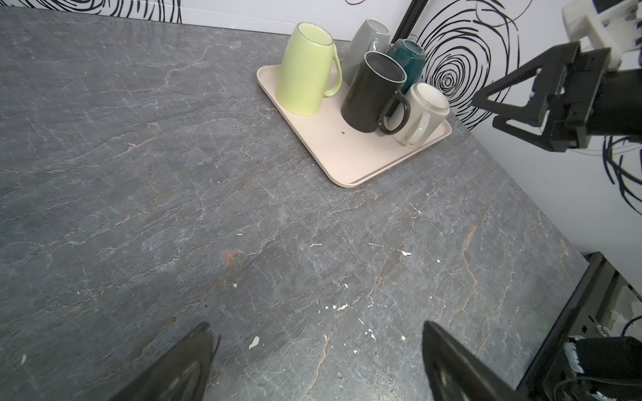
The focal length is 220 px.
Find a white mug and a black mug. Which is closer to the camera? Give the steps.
White mug: at (429, 102), depth ≈ 39.1 cm
Black mug: at (380, 78), depth ≈ 34.9 cm
Comparison: 34.9 < 39.1
Closer to the camera: black mug
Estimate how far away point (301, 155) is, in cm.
34.8
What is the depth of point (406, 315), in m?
0.275
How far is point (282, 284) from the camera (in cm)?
24.6
